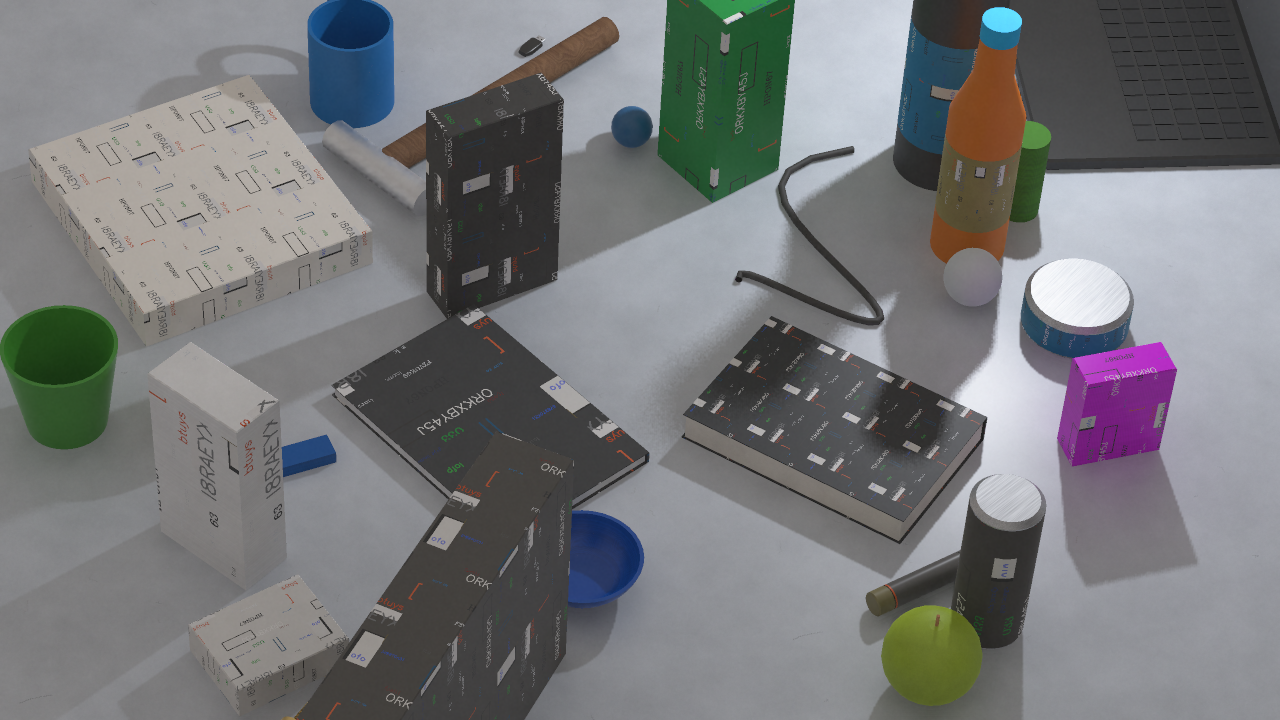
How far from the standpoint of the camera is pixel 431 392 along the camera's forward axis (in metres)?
2.490

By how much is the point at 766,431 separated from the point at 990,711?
0.939 feet

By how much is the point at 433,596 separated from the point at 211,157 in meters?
0.653

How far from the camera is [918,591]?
2.368 metres

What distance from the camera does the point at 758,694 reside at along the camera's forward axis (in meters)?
2.311

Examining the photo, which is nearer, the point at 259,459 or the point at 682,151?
the point at 259,459

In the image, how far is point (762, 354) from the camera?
2.514 metres

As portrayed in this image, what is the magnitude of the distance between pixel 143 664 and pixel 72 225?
1.439 feet

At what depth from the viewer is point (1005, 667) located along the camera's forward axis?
2.338 meters

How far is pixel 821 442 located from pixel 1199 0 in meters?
0.658

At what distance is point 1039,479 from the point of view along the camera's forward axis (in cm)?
246.9

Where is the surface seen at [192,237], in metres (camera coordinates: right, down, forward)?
(-0.348, -0.095, 2.563)

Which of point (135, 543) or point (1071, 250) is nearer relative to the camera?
point (135, 543)

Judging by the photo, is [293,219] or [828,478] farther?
[293,219]

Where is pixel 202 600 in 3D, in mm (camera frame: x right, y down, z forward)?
(-311, 171, 2349)

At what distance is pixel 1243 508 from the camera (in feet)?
8.062

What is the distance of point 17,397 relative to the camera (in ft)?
7.937
